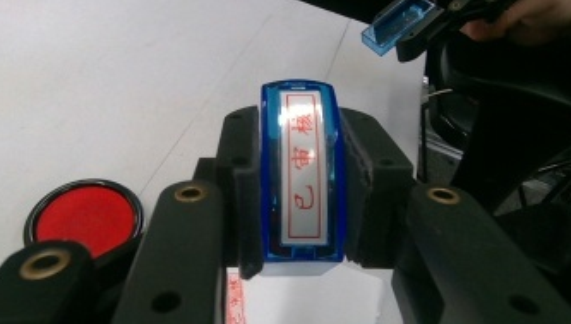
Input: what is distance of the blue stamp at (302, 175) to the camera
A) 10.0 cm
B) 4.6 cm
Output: A) 10.0 cm
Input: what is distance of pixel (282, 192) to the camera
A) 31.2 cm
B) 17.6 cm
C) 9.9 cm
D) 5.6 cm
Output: C) 9.9 cm
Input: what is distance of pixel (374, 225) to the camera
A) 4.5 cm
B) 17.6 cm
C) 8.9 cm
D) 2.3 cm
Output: C) 8.9 cm
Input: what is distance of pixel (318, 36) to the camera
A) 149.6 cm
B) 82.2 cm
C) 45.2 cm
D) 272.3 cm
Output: C) 45.2 cm
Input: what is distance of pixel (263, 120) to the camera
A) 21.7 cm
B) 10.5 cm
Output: B) 10.5 cm
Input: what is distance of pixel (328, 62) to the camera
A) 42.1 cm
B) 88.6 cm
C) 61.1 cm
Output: A) 42.1 cm
